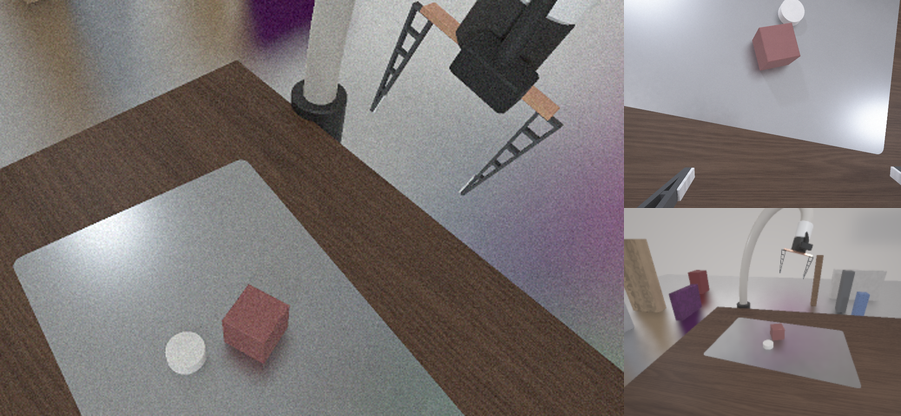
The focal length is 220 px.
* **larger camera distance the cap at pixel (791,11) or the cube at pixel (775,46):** cap
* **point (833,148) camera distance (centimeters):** 39.2
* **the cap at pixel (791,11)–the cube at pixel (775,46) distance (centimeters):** 9.3
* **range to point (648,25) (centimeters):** 33.5
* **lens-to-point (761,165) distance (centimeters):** 35.8
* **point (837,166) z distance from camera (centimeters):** 39.0
